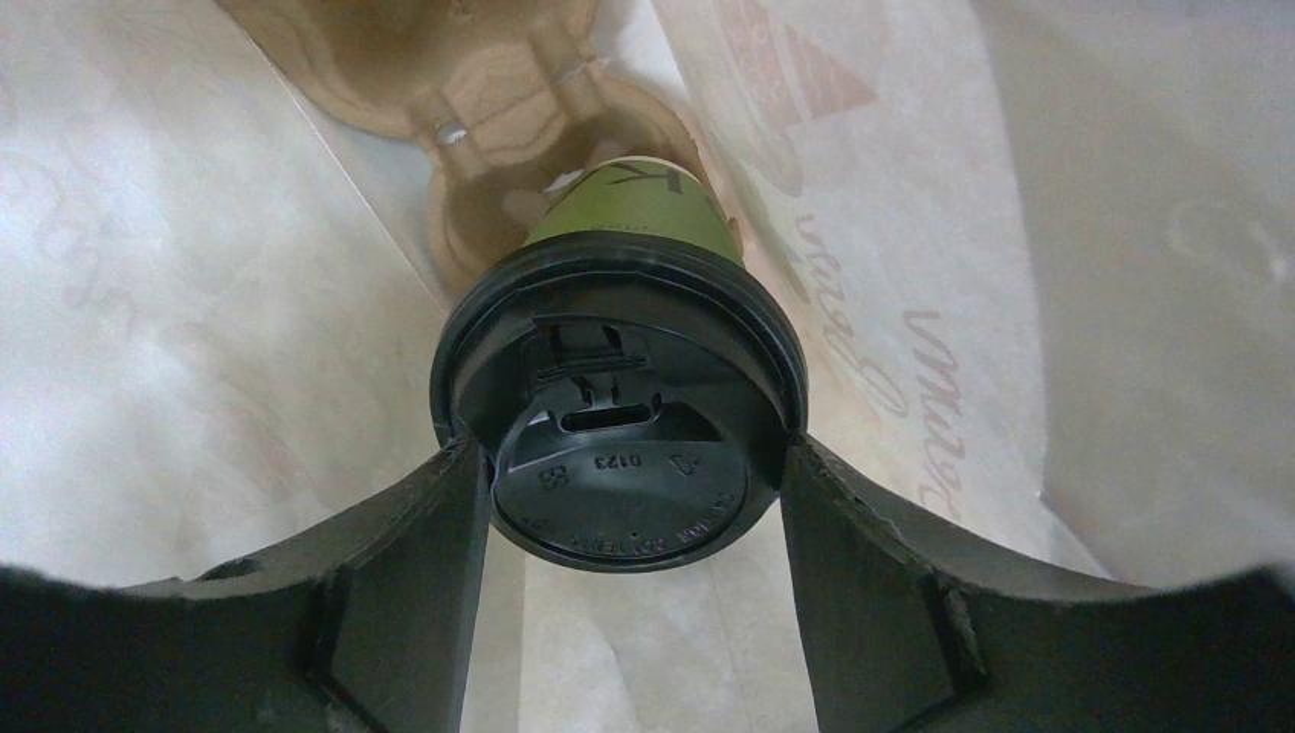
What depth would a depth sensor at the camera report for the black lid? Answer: 130mm
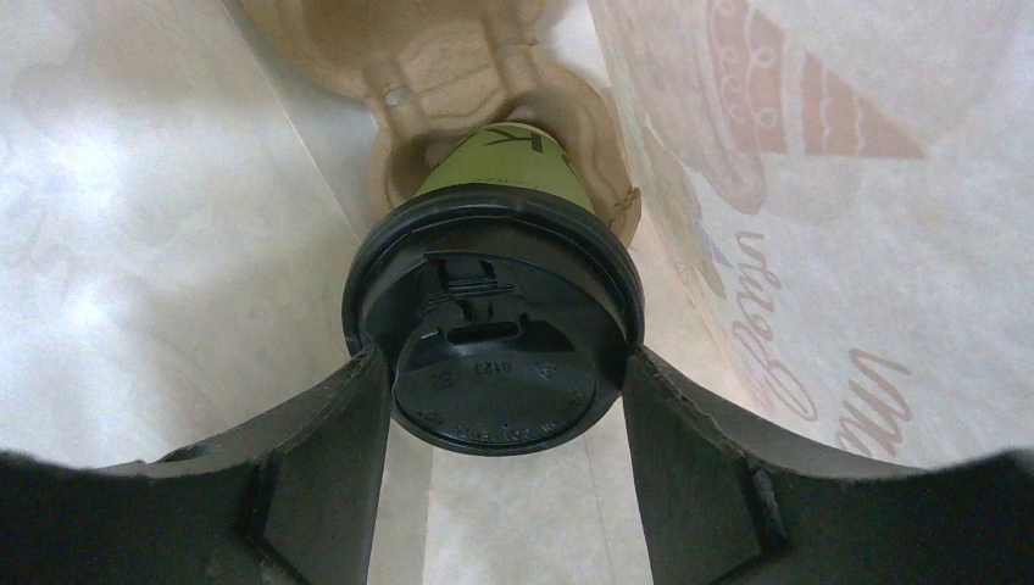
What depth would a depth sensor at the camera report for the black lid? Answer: 129mm
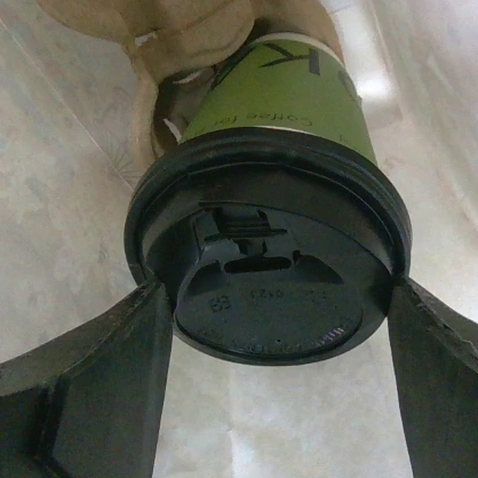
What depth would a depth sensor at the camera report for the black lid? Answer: 131mm
